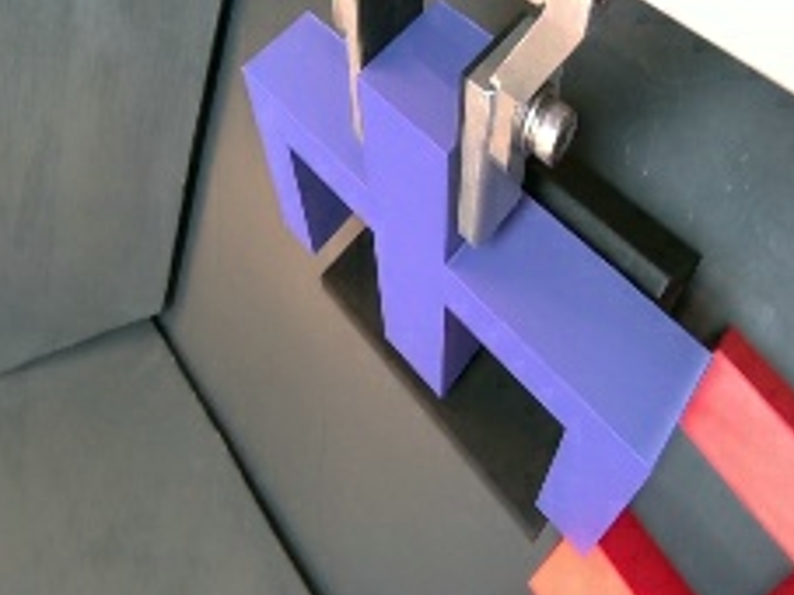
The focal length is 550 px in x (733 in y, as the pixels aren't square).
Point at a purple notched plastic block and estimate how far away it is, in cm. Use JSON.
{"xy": [610, 365], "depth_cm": 13.6}
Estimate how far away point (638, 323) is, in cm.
14.0
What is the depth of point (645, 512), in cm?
20.1
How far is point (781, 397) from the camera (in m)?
0.161
